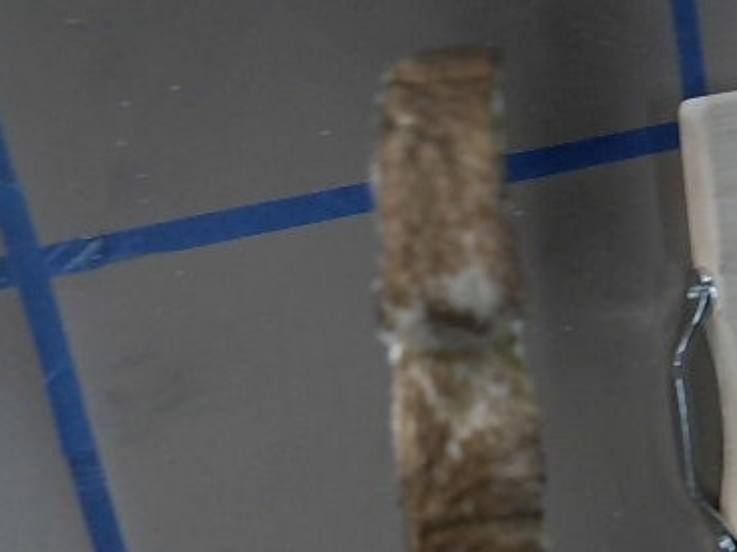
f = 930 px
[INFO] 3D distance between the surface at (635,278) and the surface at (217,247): 14.9 centimetres.
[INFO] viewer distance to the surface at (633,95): 33.0 centimetres.
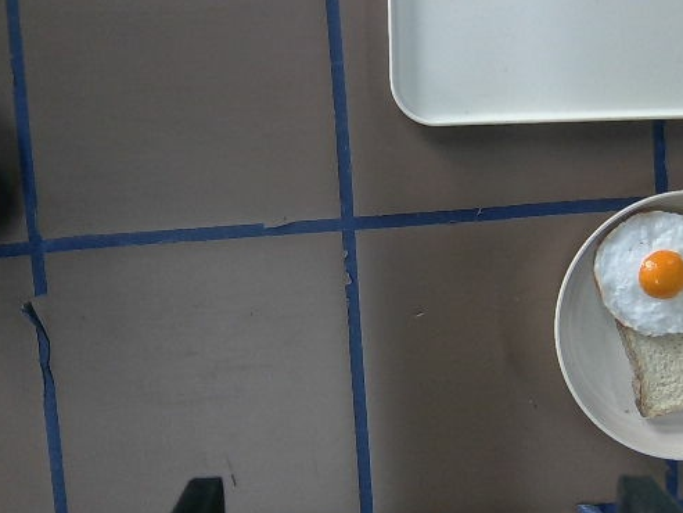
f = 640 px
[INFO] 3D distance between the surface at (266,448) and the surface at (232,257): 15.1 centimetres.
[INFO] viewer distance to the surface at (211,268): 49.6 centimetres.
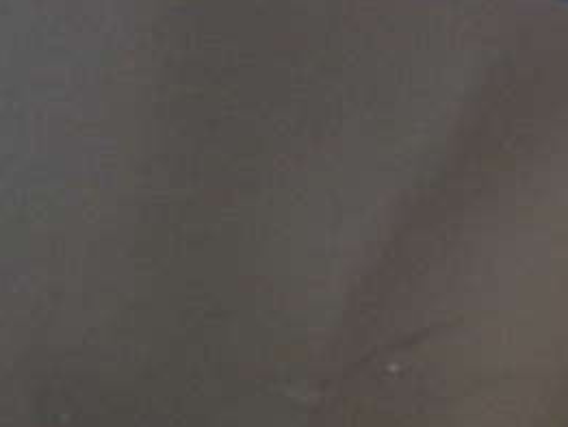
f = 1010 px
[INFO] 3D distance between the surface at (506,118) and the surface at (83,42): 6.4 centimetres.
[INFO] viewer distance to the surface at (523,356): 16.9 centimetres.
